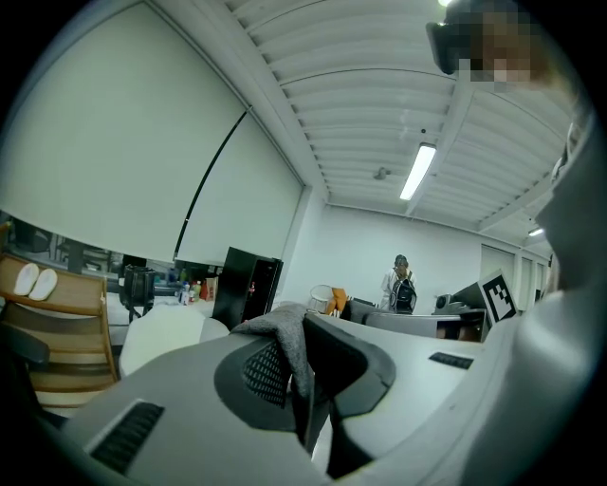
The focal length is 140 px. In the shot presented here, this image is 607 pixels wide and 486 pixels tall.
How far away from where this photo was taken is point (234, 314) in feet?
3.573

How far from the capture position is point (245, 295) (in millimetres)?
1094

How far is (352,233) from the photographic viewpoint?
3.241 metres

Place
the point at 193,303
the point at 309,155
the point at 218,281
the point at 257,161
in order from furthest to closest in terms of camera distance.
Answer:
the point at 309,155
the point at 257,161
the point at 218,281
the point at 193,303

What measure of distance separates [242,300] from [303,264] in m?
2.045

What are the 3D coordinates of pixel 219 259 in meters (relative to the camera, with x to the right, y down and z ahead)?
(-0.921, 0.178, 1.443)

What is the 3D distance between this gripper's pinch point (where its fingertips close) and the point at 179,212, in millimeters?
1392

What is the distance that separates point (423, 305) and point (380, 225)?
2.022m

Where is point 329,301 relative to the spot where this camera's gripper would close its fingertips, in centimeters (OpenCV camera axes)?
(52.6, 112.8, 266.8)

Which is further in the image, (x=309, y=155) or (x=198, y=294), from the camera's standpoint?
(x=309, y=155)

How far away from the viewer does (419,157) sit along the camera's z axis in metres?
1.174

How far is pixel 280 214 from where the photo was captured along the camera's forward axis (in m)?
2.300

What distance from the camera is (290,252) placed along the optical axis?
100.63 inches

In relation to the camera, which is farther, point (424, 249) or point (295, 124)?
point (424, 249)

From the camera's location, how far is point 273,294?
142.6cm

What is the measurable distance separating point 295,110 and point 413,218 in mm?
3227

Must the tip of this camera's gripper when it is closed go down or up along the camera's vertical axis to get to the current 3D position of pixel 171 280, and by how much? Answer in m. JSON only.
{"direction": "down", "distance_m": 0.361}

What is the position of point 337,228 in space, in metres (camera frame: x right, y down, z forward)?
(0.812, -0.366, 3.375)

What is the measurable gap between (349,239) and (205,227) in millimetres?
2844

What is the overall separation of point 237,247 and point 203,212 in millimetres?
599

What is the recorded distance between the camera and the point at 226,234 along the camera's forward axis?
1.467 metres

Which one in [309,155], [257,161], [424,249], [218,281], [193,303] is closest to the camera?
[193,303]

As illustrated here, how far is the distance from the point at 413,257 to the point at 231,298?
341.7cm

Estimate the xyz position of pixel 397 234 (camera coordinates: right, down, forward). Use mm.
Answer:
(2136, -194, 2899)

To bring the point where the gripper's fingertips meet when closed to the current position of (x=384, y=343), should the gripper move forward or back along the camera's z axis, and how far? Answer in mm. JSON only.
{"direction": "back", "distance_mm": 53}

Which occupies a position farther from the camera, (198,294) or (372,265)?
(372,265)

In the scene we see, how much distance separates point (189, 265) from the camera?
4.766 feet
